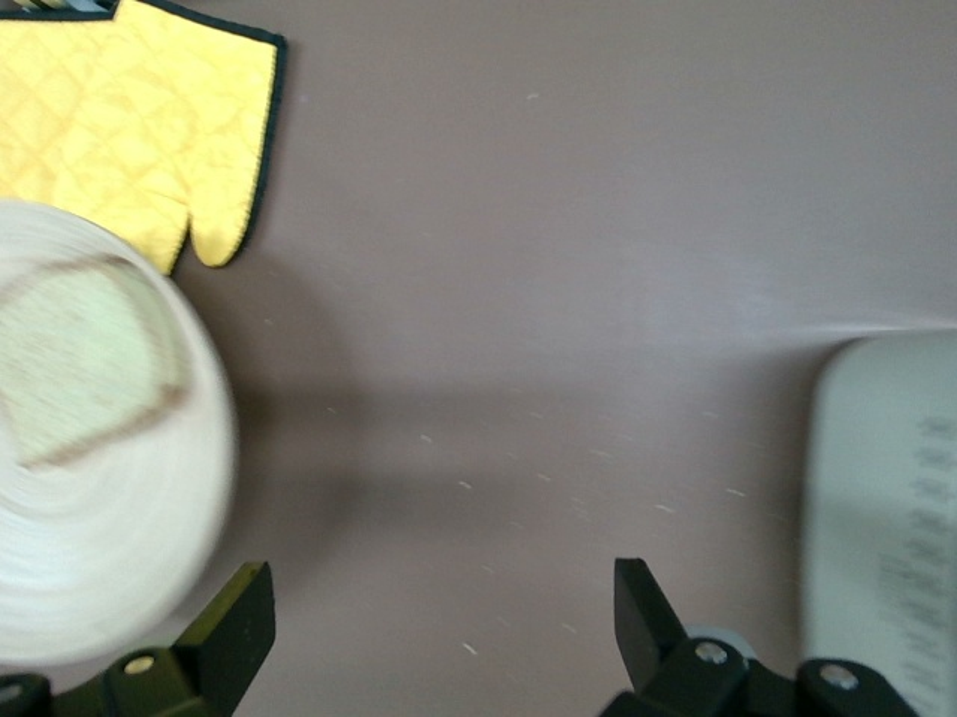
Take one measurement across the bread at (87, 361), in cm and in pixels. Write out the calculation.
Actual size ≈ 13.4 cm
Opposite edges: (55, 263), (113, 438)
Size in the image = √((113 − 55)² + (438 − 263)²) = 184 px
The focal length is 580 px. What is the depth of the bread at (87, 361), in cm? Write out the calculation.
Distance = focal length × actual size ÷ size in the image = 580 × 13.4 ÷ 184 = 42.2 cm
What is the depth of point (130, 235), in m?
0.441
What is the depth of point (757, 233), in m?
0.389
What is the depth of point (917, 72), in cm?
37.4
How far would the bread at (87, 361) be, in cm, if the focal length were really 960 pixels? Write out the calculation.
Distance = focal length × actual size ÷ size in the image = 960 × 13.4 ÷ 184 = 69.9 cm
